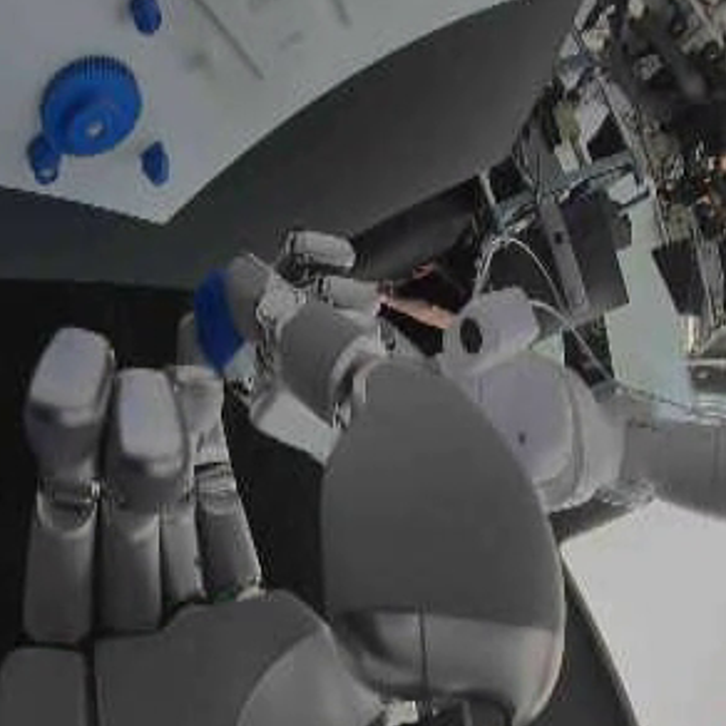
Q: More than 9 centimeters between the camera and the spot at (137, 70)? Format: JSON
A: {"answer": true}
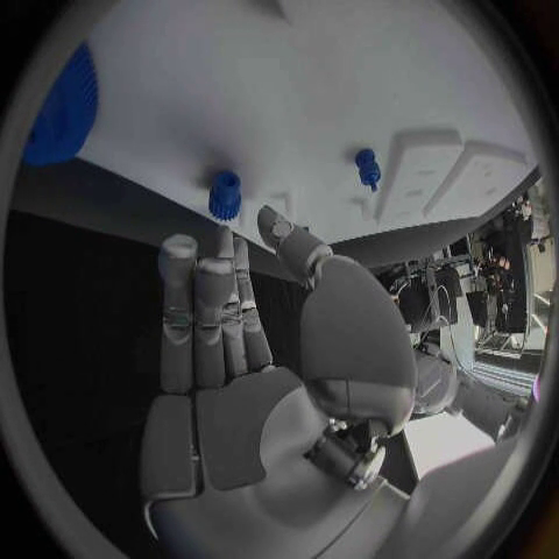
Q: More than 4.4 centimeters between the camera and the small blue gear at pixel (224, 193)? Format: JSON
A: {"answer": true}
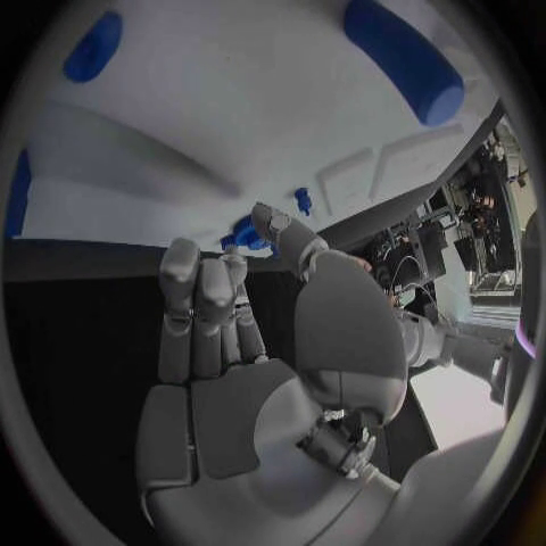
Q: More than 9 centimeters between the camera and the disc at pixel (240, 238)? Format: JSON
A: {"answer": true}
